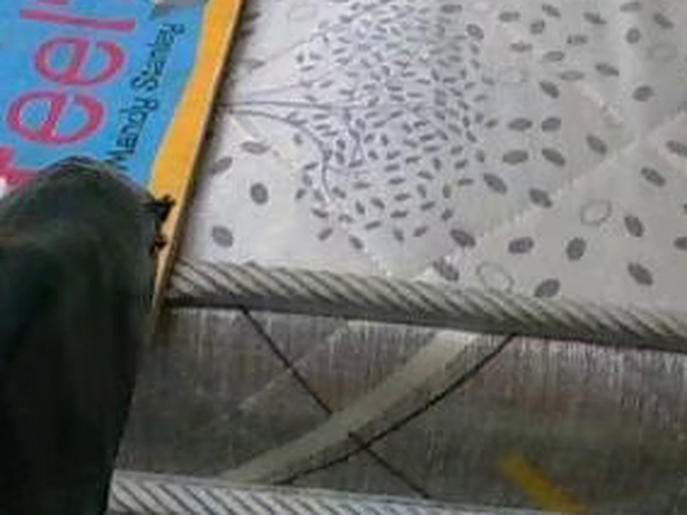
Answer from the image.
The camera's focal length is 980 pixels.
Q: 510 millimeters: is point 475,392 farther than that from the camera?
A: No.
Q: What is the distance between point 560,448 and point 192,426, measured point to point in millimetres?
A: 100
Q: Which would the camera see as farther away: point 35,371 or point 560,448?
A: point 560,448
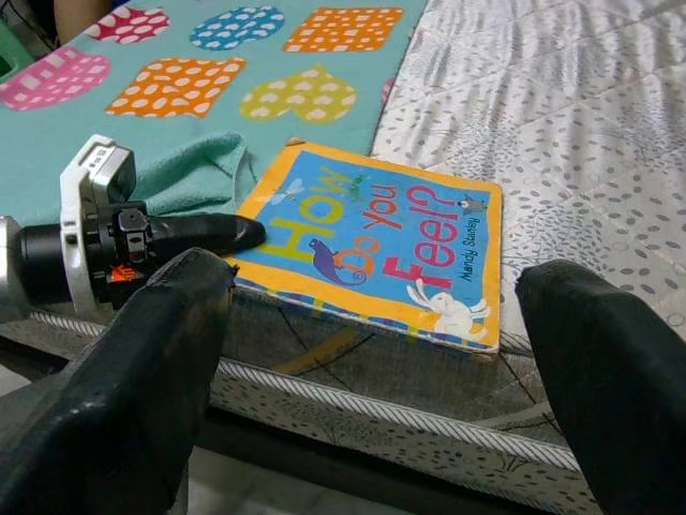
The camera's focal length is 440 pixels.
Q: 200 millimeters: is point 604,189 farther than that from the camera?
A: Yes.
Q: What is the distance between point 579,82 and point 652,167, measured point to point in millimetres?
A: 136
Q: Which would the camera see as farther away: point 414,184 or point 586,261?
A: point 414,184
